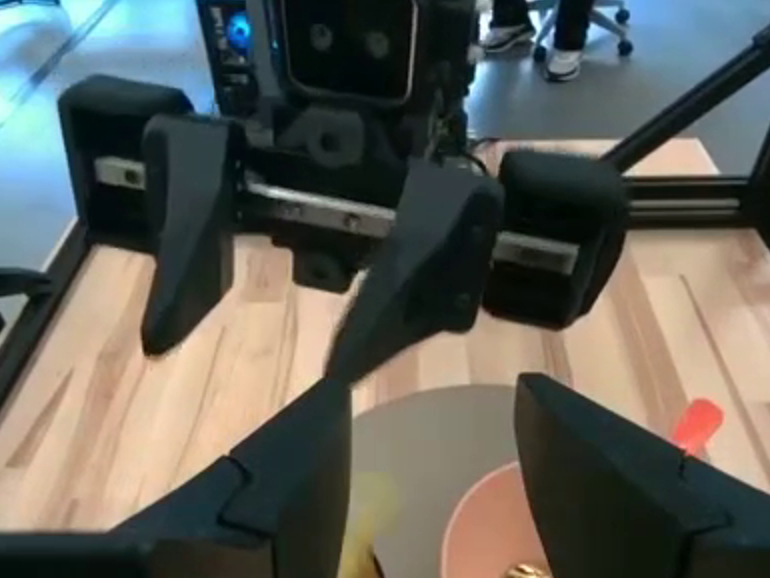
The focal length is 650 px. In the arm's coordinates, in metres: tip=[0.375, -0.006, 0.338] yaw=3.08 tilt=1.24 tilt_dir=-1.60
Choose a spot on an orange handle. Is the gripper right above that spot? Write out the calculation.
Orange handle: pixel (699, 421)
Where the gripper would land: below the picture
Gap right in the picture ≈ 0.157 m
Gap up in the picture ≈ 0.178 m
Picture right, in the arm's axes = (cos(yaw), sin(yaw)) = (cos(3.08), sin(3.08)) = (-0.998, 0.062)
Picture up, in the arm's axes = (-sin(yaw), cos(yaw)) = (-0.062, -0.998)
Move = gap right * picture right + gap up * picture up = 0.157 * (-0.998, 0.062) + 0.178 * (-0.062, -0.998) = (-0.168, -0.168) m
Goal = tip + move = (0.375, -0.006) + (-0.168, -0.168) = (0.207, -0.174) m
Distance to move = sqrt((-0.168)^2 + (-0.168)^2) = 0.238 m
Lined up (within 0.02 m)? 0.238 >= 0.02, so no
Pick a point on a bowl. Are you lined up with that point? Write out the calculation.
Bowl: pixel (495, 569)
Where the gripper would land: below the picture
Gap right in the picture ≈ 0.032 m
Gap up in the picture ≈ 0.134 m
Picture right, in the arm's axes = (cos(yaw), sin(yaw)) = (cos(3.08), sin(3.08)) = (-0.998, 0.062)
Picture up, in the arm's axes = (-sin(yaw), cos(yaw)) = (-0.062, -0.998)
Move = gap right * picture right + gap up * picture up = 0.032 * (-0.998, 0.062) + 0.134 * (-0.062, -0.998) = (-0.040, -0.132) m
Goal = tip + move = (0.375, -0.006) + (-0.040, -0.132) = (0.335, -0.138) m
Distance to move = sqrt((-0.040)^2 + (-0.132)^2) = 0.138 m
Lined up (within 0.02 m)? 0.138 >= 0.02, so no
